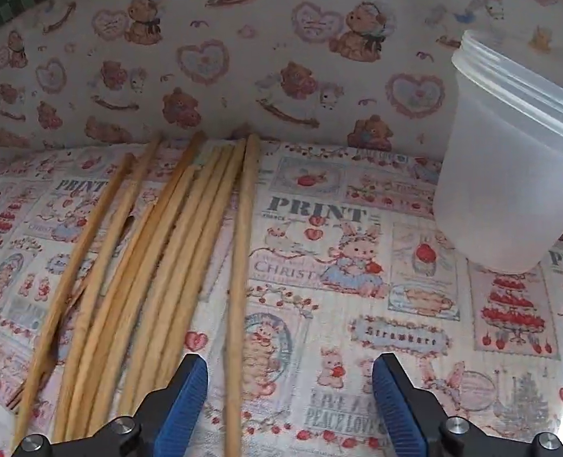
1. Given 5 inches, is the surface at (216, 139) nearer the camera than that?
no
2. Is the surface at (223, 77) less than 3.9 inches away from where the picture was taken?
no
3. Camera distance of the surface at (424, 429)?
2.6 inches
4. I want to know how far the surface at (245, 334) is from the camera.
5.2 inches
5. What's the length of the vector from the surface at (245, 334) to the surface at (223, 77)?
6.2 inches
